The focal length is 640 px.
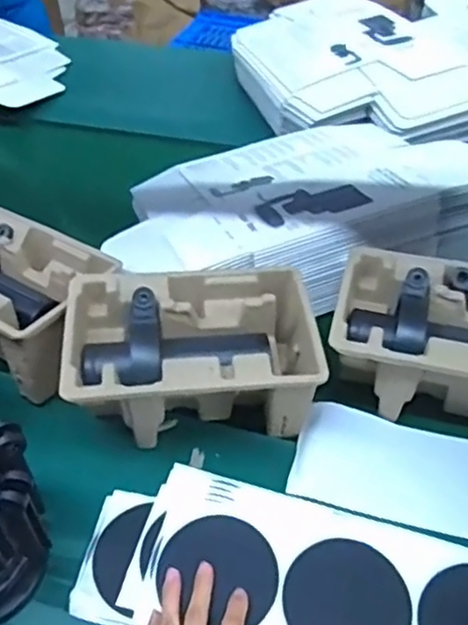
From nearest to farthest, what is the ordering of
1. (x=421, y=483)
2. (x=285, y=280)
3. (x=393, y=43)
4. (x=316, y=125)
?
(x=421, y=483) < (x=285, y=280) < (x=316, y=125) < (x=393, y=43)

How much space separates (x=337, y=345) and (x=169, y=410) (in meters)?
0.18

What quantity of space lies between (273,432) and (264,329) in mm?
98

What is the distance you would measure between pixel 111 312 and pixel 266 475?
211mm

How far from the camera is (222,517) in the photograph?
545mm

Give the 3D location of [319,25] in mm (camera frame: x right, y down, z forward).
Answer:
(149, -501, 1102)

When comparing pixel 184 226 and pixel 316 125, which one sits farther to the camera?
pixel 316 125

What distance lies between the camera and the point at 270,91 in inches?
39.16

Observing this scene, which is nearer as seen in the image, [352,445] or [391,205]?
[352,445]

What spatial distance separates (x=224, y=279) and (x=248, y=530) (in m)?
0.23

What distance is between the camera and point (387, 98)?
0.92m

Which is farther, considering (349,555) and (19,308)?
(19,308)

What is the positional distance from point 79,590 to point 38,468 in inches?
5.46

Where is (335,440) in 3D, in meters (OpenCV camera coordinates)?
(0.095, 0.120, 0.602)

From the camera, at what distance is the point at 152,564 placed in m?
0.52

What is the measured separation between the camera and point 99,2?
1969mm

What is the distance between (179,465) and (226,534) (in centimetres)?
8.2

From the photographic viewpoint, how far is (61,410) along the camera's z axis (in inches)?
25.70

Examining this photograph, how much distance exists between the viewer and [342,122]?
928 millimetres

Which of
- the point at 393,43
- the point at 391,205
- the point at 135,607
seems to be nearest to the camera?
the point at 135,607

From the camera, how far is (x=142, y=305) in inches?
23.89

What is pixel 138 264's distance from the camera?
675mm

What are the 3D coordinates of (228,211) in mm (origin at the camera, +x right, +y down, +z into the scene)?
(-6, -116, 727)
